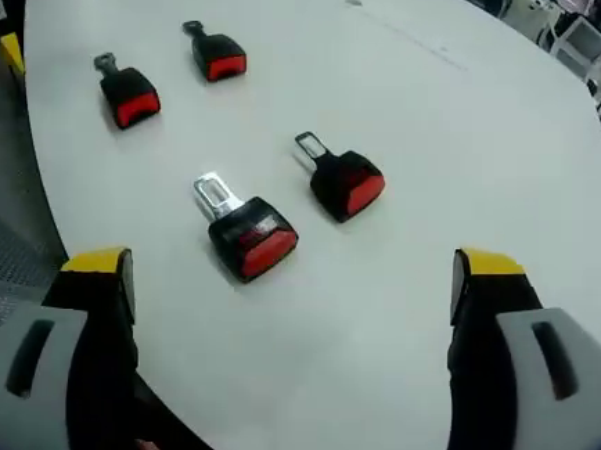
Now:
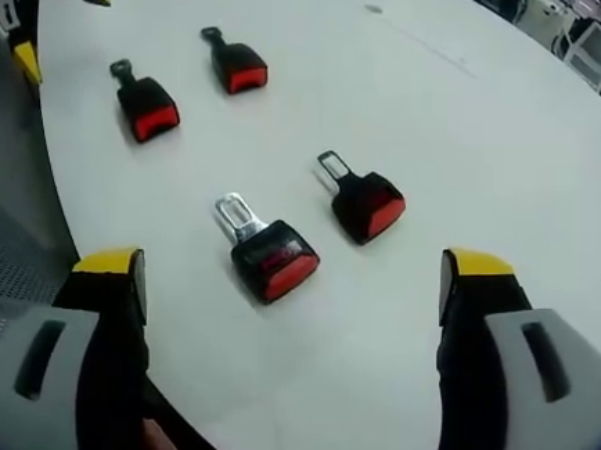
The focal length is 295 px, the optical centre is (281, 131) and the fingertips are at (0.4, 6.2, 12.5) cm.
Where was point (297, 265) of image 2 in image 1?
[274, 241]
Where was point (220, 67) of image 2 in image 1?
[201, 57]
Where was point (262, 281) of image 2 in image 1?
[240, 258]
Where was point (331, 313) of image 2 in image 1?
[312, 291]
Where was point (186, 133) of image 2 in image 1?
[166, 120]
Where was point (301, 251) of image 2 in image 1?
[278, 227]
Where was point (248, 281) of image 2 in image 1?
[227, 260]
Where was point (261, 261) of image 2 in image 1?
[238, 237]
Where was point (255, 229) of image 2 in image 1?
[232, 206]
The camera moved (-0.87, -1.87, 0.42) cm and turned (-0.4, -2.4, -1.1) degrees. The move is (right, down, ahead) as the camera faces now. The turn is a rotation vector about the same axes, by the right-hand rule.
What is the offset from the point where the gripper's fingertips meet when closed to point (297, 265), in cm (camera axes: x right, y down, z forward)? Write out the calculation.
Same point in image 1: (274, 241)
Lens distortion: too large to triangulate
Depth ≈ 18.7 cm
Right of the camera ≈ 1.1 cm
Down from the camera ≈ 9.1 cm
From the fingertips = (right, down, depth) - fingertips = (1.1, 9.1, 18.7) - (0.4, 6.2, 12.5) = (0.7, 2.9, 6.2) cm
Between the fingers? no
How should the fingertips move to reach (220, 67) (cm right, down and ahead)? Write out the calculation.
Same point in image 1: (201, 57)
Lens distortion: too large to triangulate
Depth ≈ 33.2 cm
Right of the camera ≈ -7.0 cm
Down from the camera ≈ -7.5 cm
From the fingertips = (right, down, depth) - fingertips = (-7.0, -7.5, 33.2) - (0.4, 6.2, 12.5) = (-7.4, -13.7, 20.7) cm
Between the fingers? no
